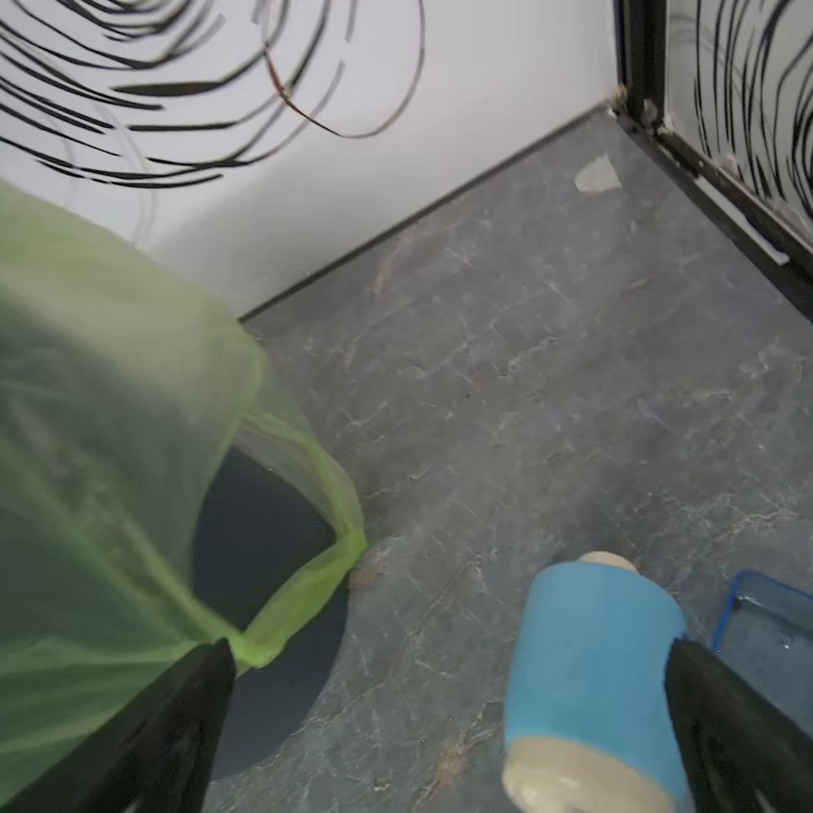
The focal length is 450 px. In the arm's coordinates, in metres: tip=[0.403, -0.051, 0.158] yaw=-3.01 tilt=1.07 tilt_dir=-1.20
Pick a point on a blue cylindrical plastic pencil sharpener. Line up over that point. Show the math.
Blue cylindrical plastic pencil sharpener: at (593, 662)
Going straight down, the gripper lands at: (527, 678)
Gap right in the picture ~ 0.020 m
Gap up in the picture ~ 0.003 m
Picture right, in the arm's axes = (cos(yaw), sin(yaw)) = (cos(-3.01), sin(-3.01)) = (-0.991, -0.131)
Picture up, in the arm's axes = (-sin(yaw), cos(yaw)) = (0.131, -0.991)
Move = gap right * picture right + gap up * picture up = 0.020 * (-0.991, -0.131) + 0.003 * (0.131, -0.991) = (-0.019, -0.006) m
Target = tip + move = (0.403, -0.051) + (-0.019, -0.006) = (0.384, -0.057) m
Length of the move = sqrt((-0.019)**2 + (-0.006)**2) = 0.01992 m
Lined up already (within 0.02 m)? 0.01992 < 0.02, so yes
